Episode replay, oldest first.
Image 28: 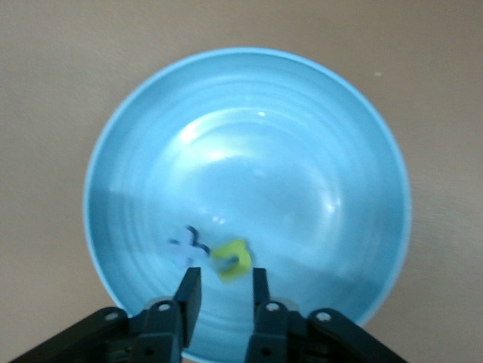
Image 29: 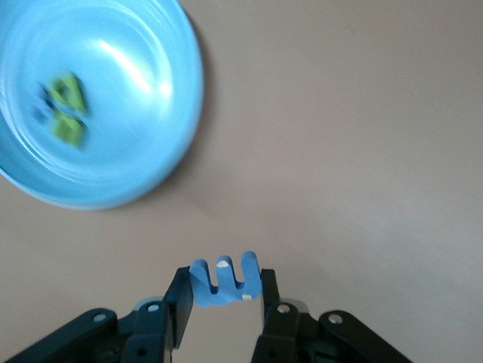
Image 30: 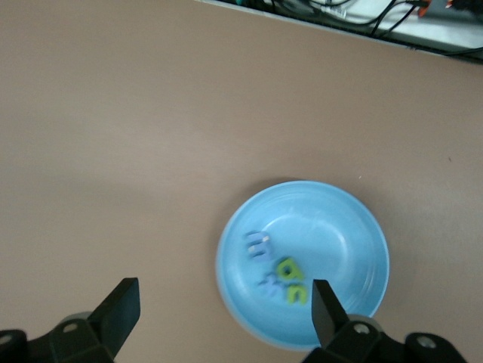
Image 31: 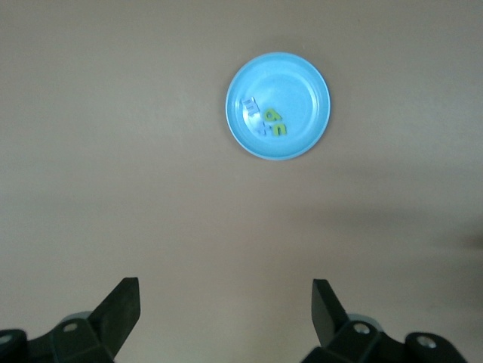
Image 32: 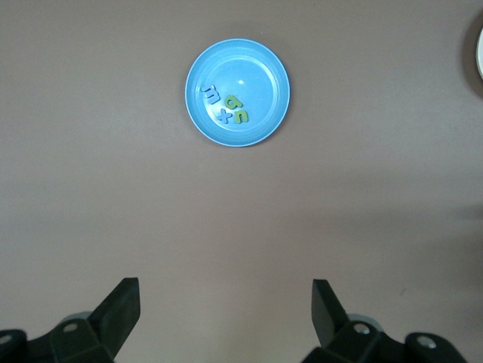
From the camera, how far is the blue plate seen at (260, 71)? ~56.2 cm.
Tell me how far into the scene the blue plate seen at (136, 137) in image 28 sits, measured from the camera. ~18.8 cm.
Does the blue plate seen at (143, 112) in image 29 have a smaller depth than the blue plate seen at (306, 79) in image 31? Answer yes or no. Yes.
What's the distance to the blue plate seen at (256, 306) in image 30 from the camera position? ~36.2 cm.
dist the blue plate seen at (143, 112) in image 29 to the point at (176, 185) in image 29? ~6.6 cm.
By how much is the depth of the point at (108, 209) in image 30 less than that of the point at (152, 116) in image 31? 22.8 cm.
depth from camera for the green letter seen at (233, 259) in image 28 ~20.2 cm.
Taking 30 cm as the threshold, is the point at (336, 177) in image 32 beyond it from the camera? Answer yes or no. Yes.
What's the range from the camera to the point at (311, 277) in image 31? ~63.1 cm.
